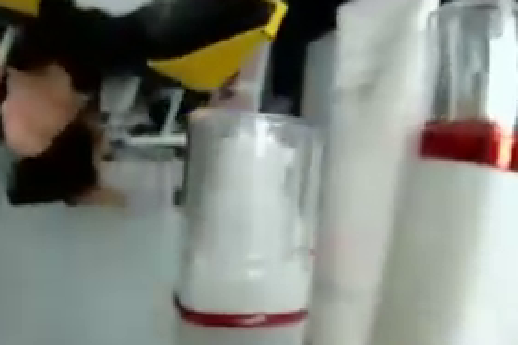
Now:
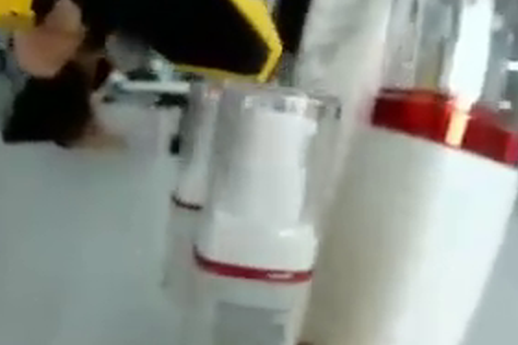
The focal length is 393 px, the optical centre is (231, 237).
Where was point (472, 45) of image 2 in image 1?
[504, 73]
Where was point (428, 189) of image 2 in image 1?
[484, 210]
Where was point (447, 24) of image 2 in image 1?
[478, 57]
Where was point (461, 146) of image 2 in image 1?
[509, 168]
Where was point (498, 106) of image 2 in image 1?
out of view
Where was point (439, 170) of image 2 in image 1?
[490, 192]
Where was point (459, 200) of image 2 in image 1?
[510, 217]
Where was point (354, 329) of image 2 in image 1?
out of view
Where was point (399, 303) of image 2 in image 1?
[465, 321]
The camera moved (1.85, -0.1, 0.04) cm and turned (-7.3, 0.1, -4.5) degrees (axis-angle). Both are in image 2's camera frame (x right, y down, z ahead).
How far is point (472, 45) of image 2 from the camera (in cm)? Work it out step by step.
Match in image 1: (504, 73)
Lens distortion: too large to triangulate
Depth by eye ≈ 7.6 cm
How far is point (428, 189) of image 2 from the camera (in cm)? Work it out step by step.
Match in image 1: (484, 210)
Lens distortion: too large to triangulate
Depth by eye ≈ 8.2 cm
